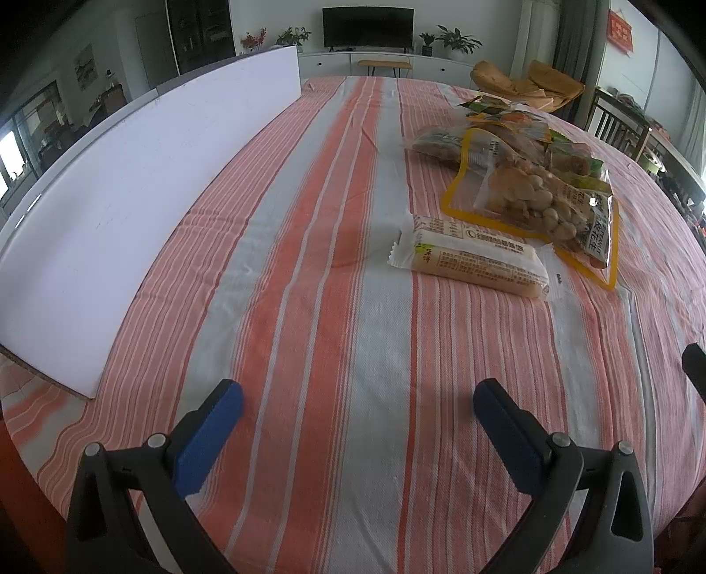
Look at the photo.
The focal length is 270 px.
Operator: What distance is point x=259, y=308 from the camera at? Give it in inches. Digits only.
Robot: 6.6
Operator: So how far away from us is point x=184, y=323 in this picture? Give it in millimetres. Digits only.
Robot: 162
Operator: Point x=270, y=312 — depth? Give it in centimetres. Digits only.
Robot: 16.5
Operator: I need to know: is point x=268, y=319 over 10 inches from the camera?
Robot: No
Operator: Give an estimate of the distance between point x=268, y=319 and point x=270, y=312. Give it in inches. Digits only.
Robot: 0.2
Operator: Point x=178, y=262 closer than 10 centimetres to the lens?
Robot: No
